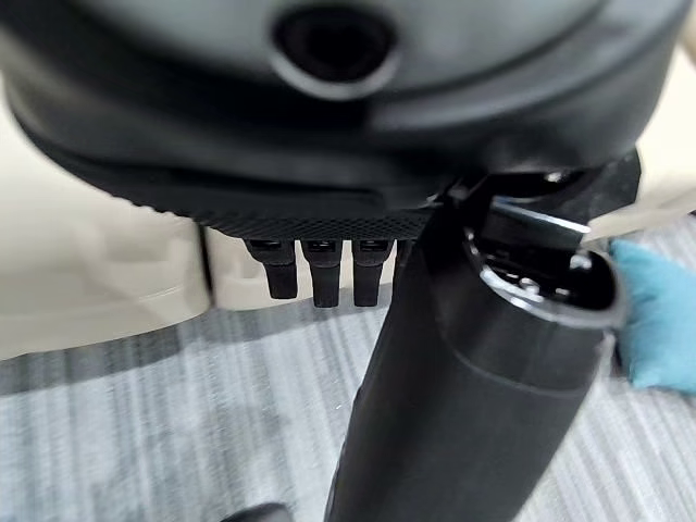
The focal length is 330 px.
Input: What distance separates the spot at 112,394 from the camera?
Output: approx. 60.3 cm
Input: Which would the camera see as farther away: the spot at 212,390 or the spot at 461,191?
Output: the spot at 212,390
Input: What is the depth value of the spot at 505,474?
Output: approx. 7.1 cm
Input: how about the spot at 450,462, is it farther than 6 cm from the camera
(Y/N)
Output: Y
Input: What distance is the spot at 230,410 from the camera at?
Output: approx. 62.6 cm
